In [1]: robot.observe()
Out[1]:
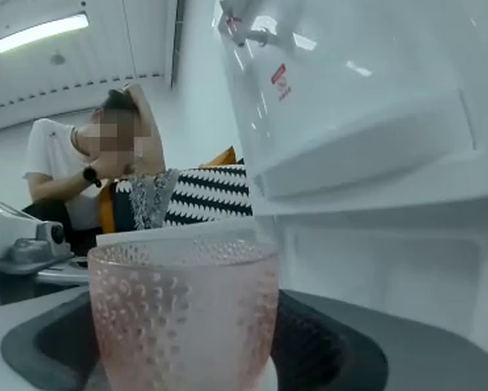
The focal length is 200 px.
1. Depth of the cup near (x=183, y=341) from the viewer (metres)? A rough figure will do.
0.05
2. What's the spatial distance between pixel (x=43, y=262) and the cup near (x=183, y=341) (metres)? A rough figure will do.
0.14
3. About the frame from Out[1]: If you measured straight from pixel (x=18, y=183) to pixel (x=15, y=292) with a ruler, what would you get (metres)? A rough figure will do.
4.14
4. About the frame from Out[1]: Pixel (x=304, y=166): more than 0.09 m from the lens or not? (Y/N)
Y
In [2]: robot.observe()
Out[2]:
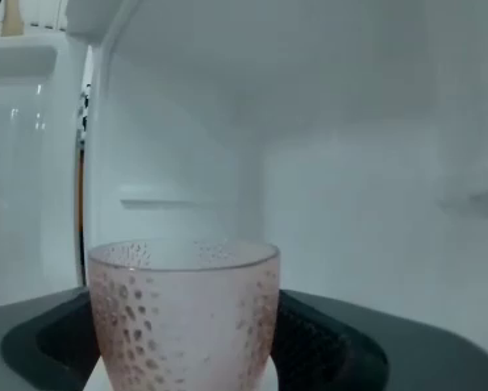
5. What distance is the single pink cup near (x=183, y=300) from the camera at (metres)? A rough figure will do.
0.05
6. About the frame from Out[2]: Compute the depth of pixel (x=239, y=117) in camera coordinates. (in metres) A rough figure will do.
0.23
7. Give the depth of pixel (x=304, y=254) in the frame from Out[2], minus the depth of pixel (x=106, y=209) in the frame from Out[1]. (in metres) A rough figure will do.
-0.35
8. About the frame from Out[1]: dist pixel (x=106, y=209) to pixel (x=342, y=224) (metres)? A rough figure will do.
0.64
